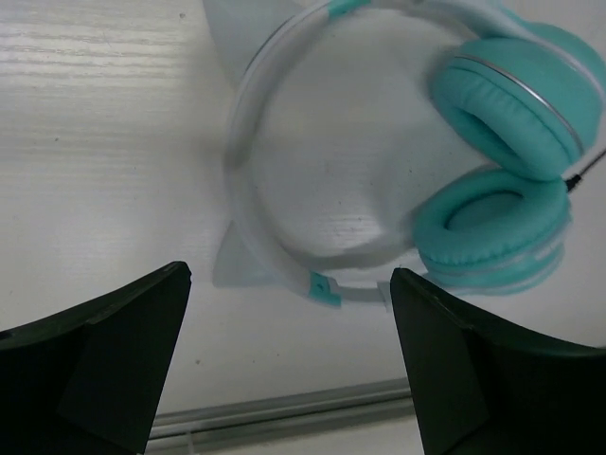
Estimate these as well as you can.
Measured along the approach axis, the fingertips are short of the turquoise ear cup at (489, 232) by 0.04m.
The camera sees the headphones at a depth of 0.17m.
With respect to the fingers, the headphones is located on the right.
